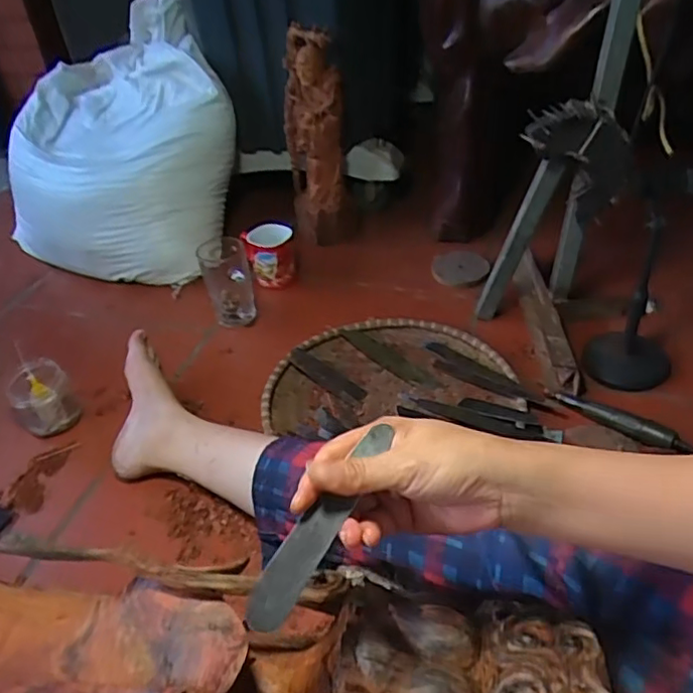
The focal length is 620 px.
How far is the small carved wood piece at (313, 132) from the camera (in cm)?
112.7
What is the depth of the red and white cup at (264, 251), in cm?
108.7
